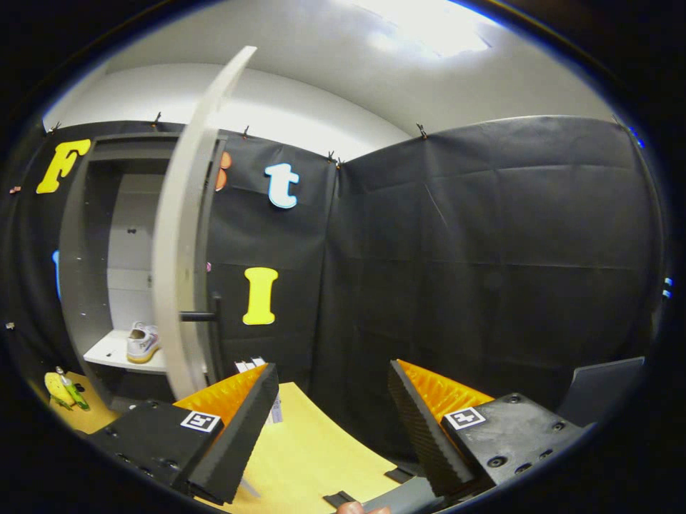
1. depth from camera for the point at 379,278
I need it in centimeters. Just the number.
100.2
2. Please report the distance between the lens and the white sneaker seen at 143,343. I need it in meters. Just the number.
0.391
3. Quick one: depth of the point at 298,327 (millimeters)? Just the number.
1162
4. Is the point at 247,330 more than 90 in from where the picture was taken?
Nope
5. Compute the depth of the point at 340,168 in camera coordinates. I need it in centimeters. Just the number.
131.0
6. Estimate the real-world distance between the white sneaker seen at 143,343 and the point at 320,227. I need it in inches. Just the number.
40.7
